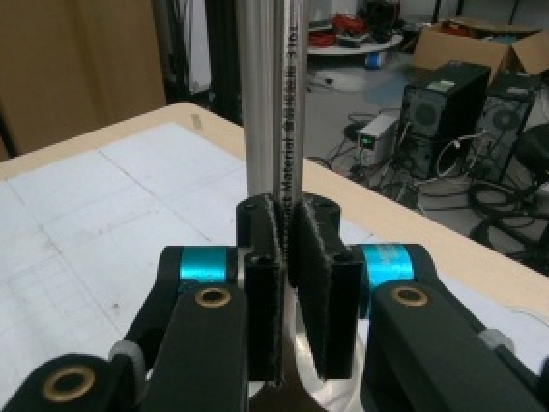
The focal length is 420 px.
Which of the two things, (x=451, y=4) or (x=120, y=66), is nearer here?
(x=120, y=66)

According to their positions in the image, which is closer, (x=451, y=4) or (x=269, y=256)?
(x=269, y=256)

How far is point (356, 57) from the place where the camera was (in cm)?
296.9

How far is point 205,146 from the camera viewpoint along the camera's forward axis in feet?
1.989

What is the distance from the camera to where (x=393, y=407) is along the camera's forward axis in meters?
0.068

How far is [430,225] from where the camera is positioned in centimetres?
47.6

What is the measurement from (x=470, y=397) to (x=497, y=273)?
16.11 inches

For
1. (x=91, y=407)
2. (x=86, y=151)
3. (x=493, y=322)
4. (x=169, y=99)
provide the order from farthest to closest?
(x=169, y=99) → (x=86, y=151) → (x=493, y=322) → (x=91, y=407)

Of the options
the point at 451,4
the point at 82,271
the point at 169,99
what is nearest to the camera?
the point at 82,271

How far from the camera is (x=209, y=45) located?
57.39 inches

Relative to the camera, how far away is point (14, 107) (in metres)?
1.639

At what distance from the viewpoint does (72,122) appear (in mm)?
1819

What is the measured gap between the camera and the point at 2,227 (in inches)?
17.75

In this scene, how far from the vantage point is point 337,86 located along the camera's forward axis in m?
2.615

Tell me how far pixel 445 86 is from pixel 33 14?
5.132ft

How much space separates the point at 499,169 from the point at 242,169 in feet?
4.585

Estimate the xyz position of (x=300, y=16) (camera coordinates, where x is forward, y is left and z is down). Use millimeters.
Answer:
(87, -5, -39)

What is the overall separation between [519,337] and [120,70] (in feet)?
6.242

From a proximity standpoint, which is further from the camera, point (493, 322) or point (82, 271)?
point (82, 271)

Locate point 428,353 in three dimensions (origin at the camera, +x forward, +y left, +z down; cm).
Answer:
(5.7, -2.0, 1.9)

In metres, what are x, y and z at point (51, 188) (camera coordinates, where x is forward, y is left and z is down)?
(0.517, 0.287, -0.023)

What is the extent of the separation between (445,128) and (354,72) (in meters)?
1.338

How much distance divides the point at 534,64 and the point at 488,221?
4.121 ft
